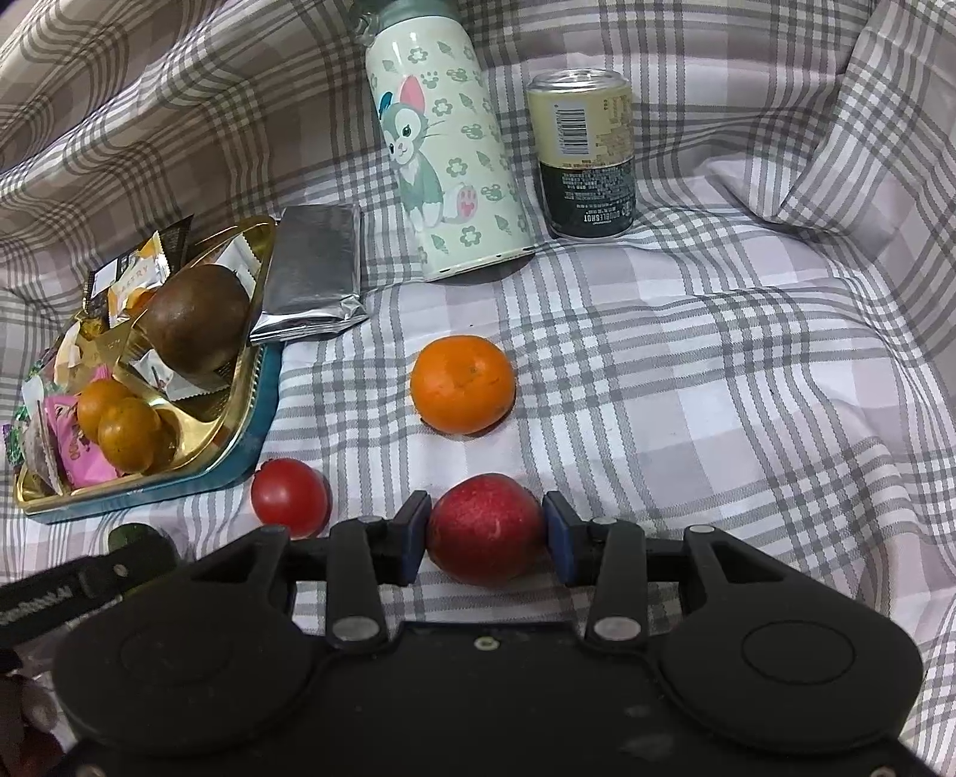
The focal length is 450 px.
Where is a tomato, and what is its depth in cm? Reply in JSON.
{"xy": [290, 496], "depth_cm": 16.6}
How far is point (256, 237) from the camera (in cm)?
26.8
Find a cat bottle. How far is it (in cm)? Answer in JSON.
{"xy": [446, 156], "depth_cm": 19.9}
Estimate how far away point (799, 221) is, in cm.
20.0
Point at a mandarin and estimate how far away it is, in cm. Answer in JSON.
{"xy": [462, 383], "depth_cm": 17.3}
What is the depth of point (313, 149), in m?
0.27
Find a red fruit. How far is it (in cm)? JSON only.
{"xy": [486, 529], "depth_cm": 11.8}
